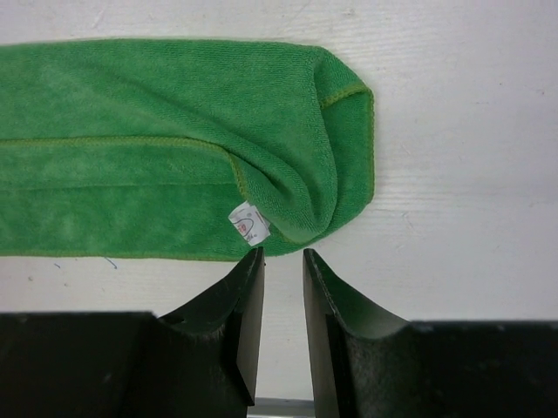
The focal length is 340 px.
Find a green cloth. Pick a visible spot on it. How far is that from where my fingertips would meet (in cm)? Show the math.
Where the fingertips would meet: pixel (282, 255), depth ≈ 14.9 cm
Green cloth: pixel (136, 141), depth ≈ 23.6 cm
Forward = object depth − fingertip depth = 23.6 − 14.9 = 8.7 cm
Right of the fingertips ≈ -10.2 cm
Down from the fingertips ≈ -6.8 cm
Total distance = √(forward² + right² + down²) = √(8.7² + (-10.2)² + (-6.8)²) = 15.0 cm
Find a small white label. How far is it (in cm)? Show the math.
Location: (247, 218)
Edges: (237, 207), (263, 239)
Size in the image = √((263 − 237)² + (239 − 207)²) = 41 px
Actual size ≈ 2.7 cm
Depth = focal length × actual size / size in the image = 340 × 2.7 / 41 = 22.4 cm
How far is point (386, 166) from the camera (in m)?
0.231
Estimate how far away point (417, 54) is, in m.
0.208
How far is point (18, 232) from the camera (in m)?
0.272
